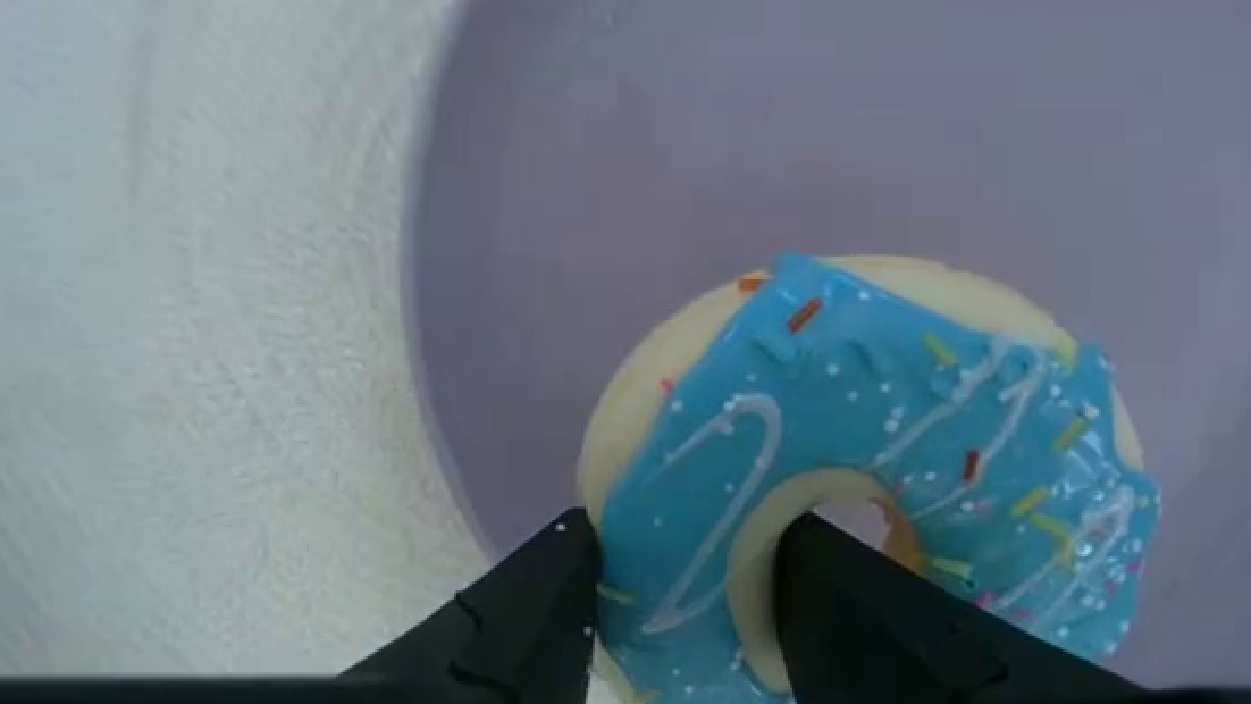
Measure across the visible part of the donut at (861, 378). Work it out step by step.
Physical size ~ 7.0 cm
Edges: (601, 621), (1110, 377)
Apparent size = sqrt((1110 - 601)**2 + (621 - 377)**2) = 564 px
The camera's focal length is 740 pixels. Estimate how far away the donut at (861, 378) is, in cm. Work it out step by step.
Depth = focal length * physical size / apparent size = 740 * 7.0 / 564 = 9.2 cm
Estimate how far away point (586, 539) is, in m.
0.093
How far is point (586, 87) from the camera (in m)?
0.135
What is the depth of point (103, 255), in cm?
15.2
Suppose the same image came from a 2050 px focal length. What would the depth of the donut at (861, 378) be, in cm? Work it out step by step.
Depth = focal length * physical size / apparent size = 2050 * 7.0 / 564 = 25.4 cm
